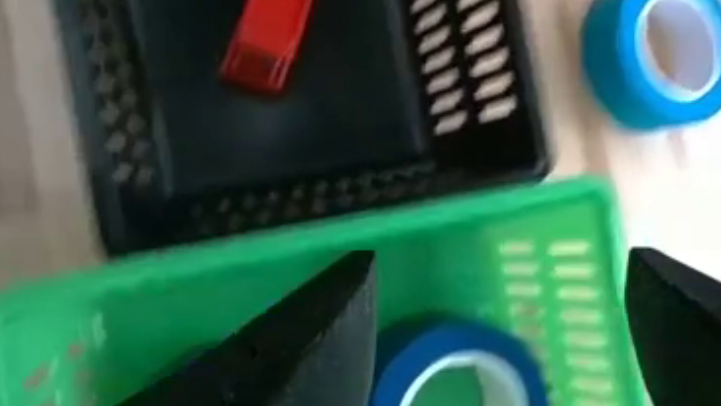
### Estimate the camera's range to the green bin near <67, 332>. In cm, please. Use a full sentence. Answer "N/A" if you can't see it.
The distance between the lens and the green bin near <67, 332> is 16.6 cm.

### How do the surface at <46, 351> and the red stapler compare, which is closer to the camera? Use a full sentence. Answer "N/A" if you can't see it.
Comparing how far the surface at <46, 351> and the red stapler are from the camera, the nearer is the surface at <46, 351>.

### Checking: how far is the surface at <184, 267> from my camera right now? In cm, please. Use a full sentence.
In this image, the depth of the surface at <184, 267> is roughly 13.9 cm.

